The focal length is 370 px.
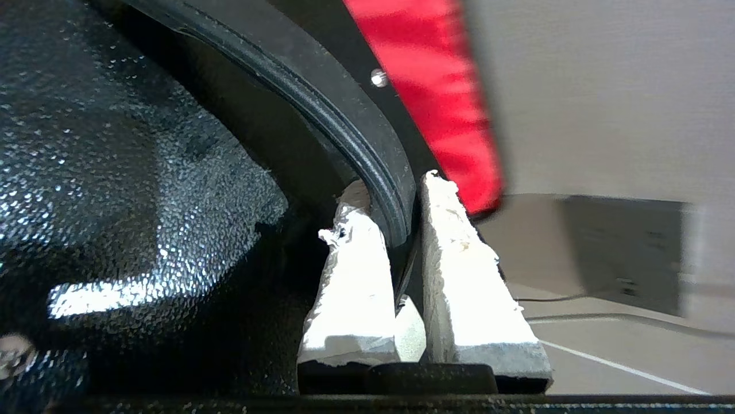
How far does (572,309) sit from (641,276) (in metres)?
0.119

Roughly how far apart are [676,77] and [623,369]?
16.06 inches

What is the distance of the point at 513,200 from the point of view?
0.344 meters

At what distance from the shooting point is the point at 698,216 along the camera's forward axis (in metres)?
0.267

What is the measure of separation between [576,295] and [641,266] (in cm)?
9.7

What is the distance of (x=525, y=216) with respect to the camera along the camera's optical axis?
35.3 cm

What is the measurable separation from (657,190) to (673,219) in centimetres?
3.4

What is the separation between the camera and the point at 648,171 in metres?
0.257

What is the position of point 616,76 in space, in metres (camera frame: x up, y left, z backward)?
(0.080, -0.147, -0.217)

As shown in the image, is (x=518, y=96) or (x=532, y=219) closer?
(x=518, y=96)

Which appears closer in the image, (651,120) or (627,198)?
(651,120)

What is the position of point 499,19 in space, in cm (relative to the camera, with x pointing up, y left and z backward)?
(11.6, -7.9, -22.2)

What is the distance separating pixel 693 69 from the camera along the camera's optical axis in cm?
19.7

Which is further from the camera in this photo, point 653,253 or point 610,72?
point 653,253

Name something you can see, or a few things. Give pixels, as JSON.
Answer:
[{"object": "case", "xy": [115, 172]}]

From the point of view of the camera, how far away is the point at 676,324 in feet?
1.232

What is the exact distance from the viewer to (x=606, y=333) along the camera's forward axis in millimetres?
451

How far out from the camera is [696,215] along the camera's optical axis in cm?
26.8
